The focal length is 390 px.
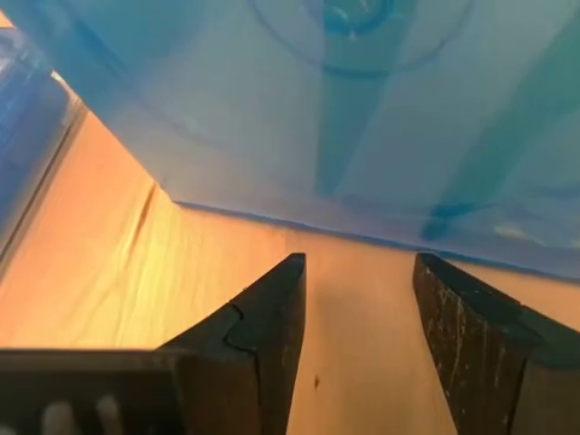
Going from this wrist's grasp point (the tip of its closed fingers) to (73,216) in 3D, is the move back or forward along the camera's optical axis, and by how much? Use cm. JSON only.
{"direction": "forward", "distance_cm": 3.5}

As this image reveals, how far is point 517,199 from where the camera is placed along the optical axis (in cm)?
7.6

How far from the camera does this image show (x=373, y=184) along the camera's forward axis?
3.47 inches

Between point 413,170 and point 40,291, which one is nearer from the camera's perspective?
point 413,170

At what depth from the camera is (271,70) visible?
6.6cm

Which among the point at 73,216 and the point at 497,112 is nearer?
the point at 497,112

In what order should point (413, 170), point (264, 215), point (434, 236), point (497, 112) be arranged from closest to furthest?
1. point (497, 112)
2. point (413, 170)
3. point (434, 236)
4. point (264, 215)

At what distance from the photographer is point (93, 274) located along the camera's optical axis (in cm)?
13.0

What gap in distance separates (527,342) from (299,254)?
0.203 ft

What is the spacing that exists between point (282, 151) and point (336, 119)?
0.019 metres

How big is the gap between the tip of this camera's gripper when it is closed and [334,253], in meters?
0.014

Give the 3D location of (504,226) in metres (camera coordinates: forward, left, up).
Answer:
(0.086, -0.050, -0.002)

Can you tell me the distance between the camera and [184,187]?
12.4 cm

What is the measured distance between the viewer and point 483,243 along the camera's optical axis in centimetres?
9.6

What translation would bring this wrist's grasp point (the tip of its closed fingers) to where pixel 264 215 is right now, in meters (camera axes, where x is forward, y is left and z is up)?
(0.018, 0.028, 0.019)

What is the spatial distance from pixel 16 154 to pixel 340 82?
0.134 m

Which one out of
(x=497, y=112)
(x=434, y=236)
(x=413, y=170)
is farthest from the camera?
(x=434, y=236)

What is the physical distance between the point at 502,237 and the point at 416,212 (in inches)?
0.86

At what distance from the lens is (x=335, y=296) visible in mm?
112

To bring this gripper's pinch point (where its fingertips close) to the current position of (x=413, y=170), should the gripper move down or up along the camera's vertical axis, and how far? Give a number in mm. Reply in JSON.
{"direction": "up", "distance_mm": 28}

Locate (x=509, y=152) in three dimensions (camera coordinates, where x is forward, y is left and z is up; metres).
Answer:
(0.065, -0.039, 0.011)

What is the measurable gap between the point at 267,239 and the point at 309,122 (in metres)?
0.056

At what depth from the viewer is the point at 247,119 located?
8.1 centimetres

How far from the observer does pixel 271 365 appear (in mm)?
73

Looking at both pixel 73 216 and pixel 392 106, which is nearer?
pixel 392 106

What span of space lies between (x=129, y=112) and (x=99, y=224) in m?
0.060

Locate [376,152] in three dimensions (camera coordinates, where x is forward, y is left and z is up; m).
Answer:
(0.078, -0.018, 0.013)
